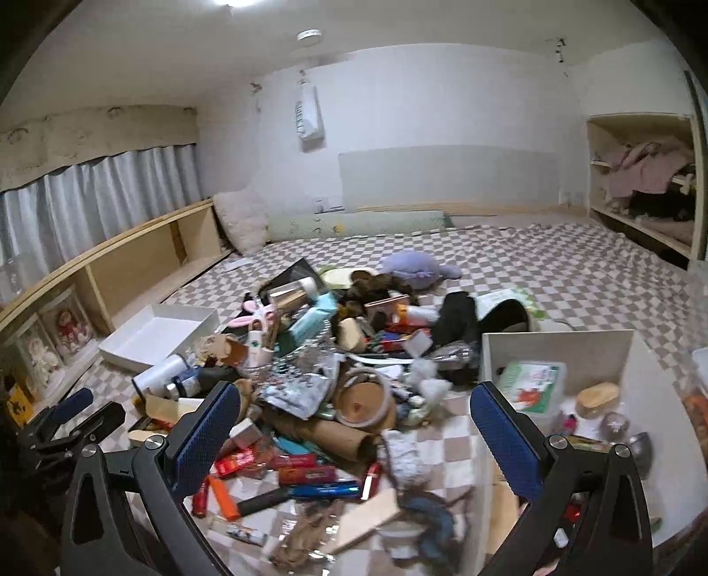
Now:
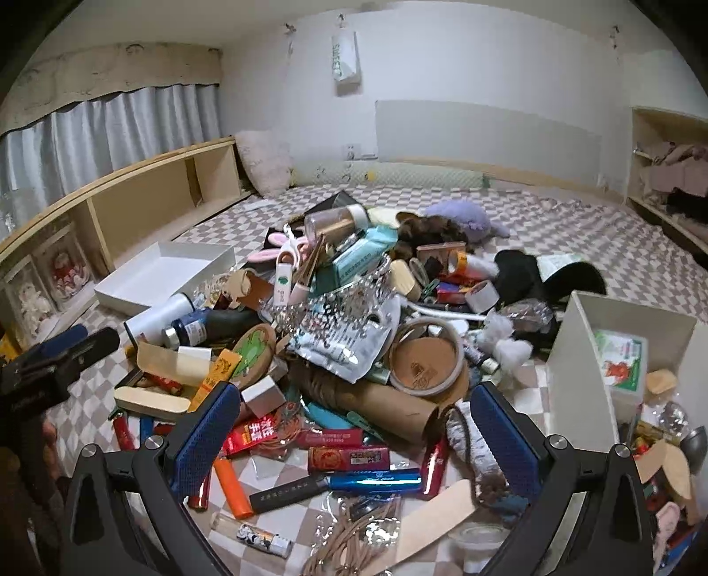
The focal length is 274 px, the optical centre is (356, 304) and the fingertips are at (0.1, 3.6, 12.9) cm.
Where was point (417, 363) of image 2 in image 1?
[357, 403]
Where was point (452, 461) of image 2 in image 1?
[385, 474]
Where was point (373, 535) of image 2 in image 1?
[320, 527]
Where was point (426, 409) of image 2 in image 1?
[358, 437]
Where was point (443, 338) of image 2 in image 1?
[376, 383]
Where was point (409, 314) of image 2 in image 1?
[352, 365]
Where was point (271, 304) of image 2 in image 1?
[247, 363]
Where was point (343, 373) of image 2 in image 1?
[298, 413]
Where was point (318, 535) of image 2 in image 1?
[284, 528]
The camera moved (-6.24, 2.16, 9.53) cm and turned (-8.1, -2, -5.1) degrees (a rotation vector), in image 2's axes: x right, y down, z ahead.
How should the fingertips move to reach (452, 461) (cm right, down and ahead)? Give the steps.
Same point in image 1: (385, 474)
Lens distortion: too large to triangulate
Depth by eye ≈ 21.9 cm
Right of the camera ≈ 9.1 cm
Down from the camera ≈ 14.9 cm
Offset = (right, down, depth) − fingertips = (9.1, 14.9, 21.9) − (0.1, 3.6, 12.9) = (9.0, 11.3, 9.0) cm
Would the fingertips close on that exact spot? no
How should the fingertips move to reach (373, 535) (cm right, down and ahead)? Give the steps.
Same point in image 1: (320, 527)
Lens distortion: too large to triangulate
Depth by eye ≈ 15.7 cm
Right of the camera ≈ 1.3 cm
Down from the camera ≈ 17.9 cm
Offset = (right, down, depth) − fingertips = (1.3, 17.9, 15.7) − (0.1, 3.6, 12.9) = (1.2, 14.3, 2.8) cm
Would the fingertips close on that exact spot? no
